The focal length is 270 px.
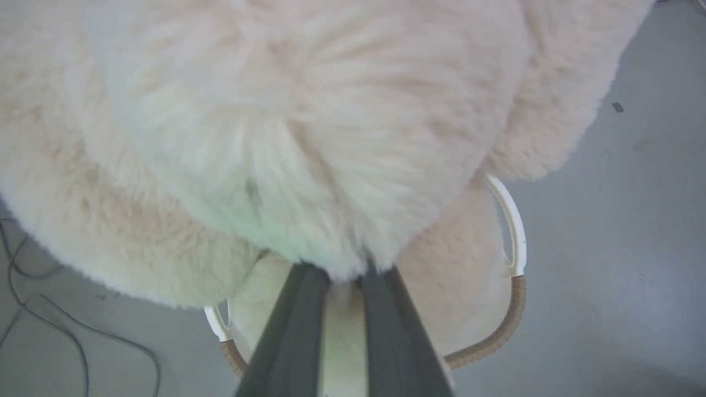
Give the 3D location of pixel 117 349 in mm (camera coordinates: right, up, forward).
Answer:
(-363, -248, 404)

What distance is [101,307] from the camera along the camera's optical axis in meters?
0.427

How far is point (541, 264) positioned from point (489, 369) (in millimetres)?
171

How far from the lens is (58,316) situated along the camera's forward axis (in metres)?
0.422

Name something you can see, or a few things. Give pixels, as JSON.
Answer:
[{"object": "plush toy", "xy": [287, 121]}, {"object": "basket", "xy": [510, 242]}]

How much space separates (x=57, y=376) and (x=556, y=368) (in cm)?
74.9

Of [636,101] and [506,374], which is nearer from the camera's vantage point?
[506,374]

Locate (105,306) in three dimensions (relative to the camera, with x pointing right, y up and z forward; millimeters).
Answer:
(-403, -189, 428)

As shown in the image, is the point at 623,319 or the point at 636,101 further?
the point at 636,101

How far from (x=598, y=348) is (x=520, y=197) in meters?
0.235

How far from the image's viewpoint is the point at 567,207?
41.9cm

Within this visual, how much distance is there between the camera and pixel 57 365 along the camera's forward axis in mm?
395

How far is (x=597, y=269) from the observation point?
0.387 meters

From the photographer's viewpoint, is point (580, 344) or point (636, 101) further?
point (636, 101)

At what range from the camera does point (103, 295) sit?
0.435 m

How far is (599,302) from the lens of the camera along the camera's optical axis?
37.4 centimetres

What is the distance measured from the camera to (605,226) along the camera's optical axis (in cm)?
40.5

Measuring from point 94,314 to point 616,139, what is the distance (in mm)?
939
